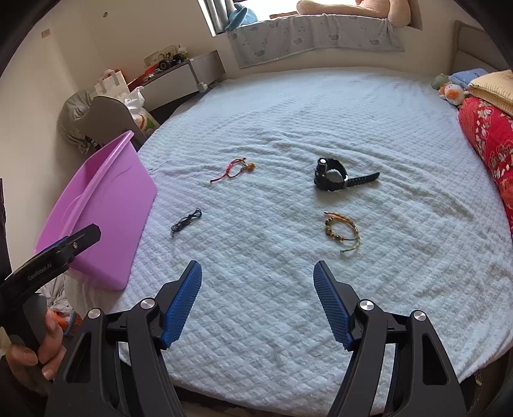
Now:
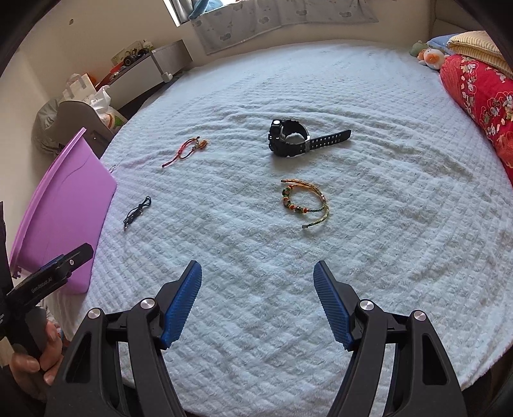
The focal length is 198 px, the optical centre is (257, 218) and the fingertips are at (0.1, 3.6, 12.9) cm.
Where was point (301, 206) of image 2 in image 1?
[339, 234]
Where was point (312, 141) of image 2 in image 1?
[349, 180]
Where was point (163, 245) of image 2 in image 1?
[217, 256]
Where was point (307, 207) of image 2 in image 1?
[343, 236]
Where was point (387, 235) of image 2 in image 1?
[400, 262]
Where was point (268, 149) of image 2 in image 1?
[311, 182]
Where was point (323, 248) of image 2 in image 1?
[354, 268]
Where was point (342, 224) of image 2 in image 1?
[369, 251]
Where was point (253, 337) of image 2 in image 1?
[299, 333]
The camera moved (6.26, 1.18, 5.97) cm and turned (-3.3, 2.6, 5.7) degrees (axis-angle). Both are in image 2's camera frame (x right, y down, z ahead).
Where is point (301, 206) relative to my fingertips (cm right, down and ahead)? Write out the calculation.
Match in image 1: (339, 234)
Lens distortion: too large to triangulate
Depth ≈ 23.9 cm
Right of the camera ≈ 5.4 cm
Down from the camera ≈ -1.6 cm
From the fingertips = (right, down, depth) − fingertips = (5.4, -1.6, 23.9) − (0.1, 3.6, 12.9) = (5.3, -5.2, 11.0) cm
If I closed now, would that point be between the fingertips? no
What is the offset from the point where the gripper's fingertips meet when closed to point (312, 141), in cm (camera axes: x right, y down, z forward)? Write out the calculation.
Match in image 1: (349, 180)
Lens distortion: too large to triangulate
Depth ≈ 27.2 cm
Right of the camera ≈ 8.2 cm
Down from the camera ≈ -11.6 cm
From the fingertips = (right, down, depth) − fingertips = (8.2, -11.6, 27.2) − (0.1, 3.6, 12.9) = (8.1, -15.2, 14.3) cm
If I closed now, would that point be between the fingertips? no
